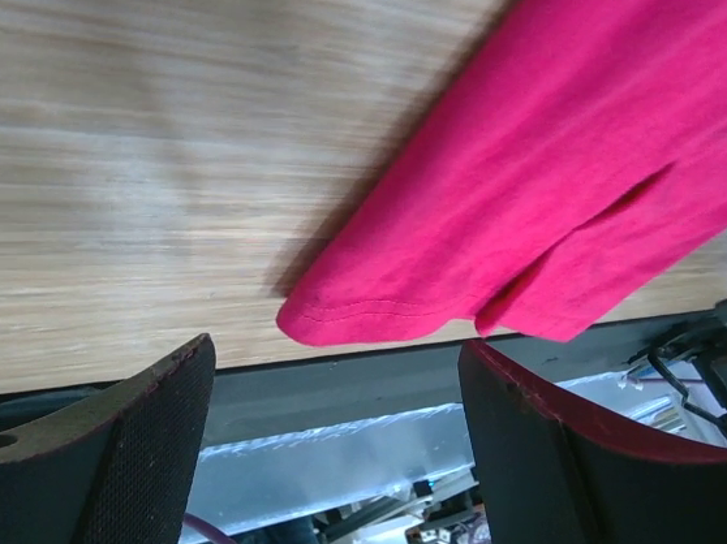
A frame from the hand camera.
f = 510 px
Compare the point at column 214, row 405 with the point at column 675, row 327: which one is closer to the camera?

The point at column 214, row 405

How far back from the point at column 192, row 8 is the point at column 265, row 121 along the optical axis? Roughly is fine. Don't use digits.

Three centimetres

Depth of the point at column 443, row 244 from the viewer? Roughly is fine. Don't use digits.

Nineteen centimetres

